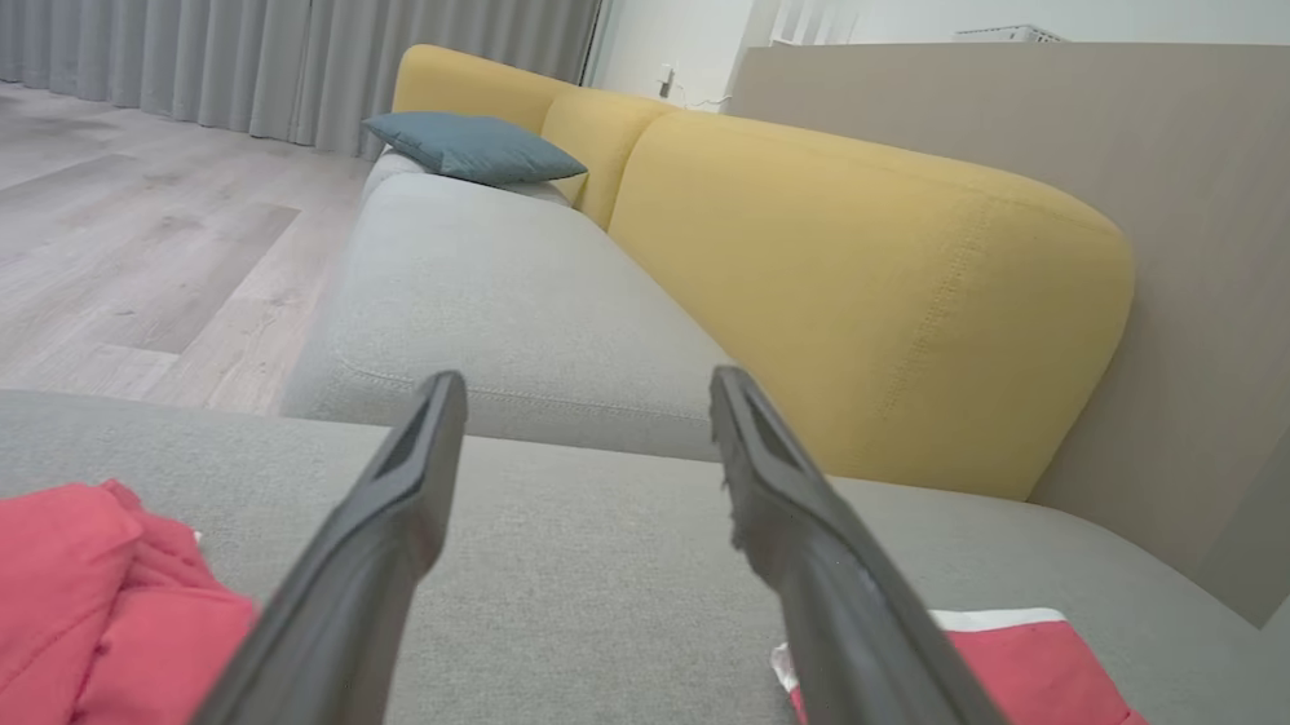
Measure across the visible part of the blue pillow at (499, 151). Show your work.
Physical size ~ 54.1 cm
Endpoints: (382, 140), (575, 159)
Apparent size = sqrt((575 - 382)**2 + (159 - 140)**2) = 194 px
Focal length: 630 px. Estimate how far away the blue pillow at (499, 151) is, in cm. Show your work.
Depth = focal length * physical size / apparent size = 630 * 54.1 / 194 = 175.7 cm
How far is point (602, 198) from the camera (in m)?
1.775
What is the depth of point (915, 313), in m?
0.677
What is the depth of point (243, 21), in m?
3.116
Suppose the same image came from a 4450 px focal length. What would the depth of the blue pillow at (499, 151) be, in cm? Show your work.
Depth = focal length * physical size / apparent size = 4450 * 54.1 / 194 = 1241.0 cm
